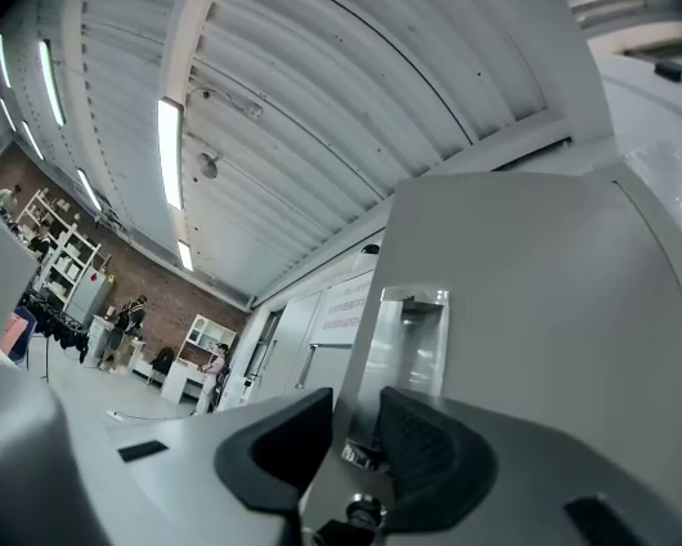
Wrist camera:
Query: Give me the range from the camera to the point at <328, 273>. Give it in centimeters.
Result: Approx. 201.8 centimeters.
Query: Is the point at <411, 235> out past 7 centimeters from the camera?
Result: Yes.
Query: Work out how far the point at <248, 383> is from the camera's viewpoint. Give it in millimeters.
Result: Approx. 555 millimeters.
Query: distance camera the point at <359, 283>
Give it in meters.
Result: Approx. 0.382 meters.
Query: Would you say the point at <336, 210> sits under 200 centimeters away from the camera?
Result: Yes.
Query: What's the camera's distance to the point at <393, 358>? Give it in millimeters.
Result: Approx. 105 millimeters.
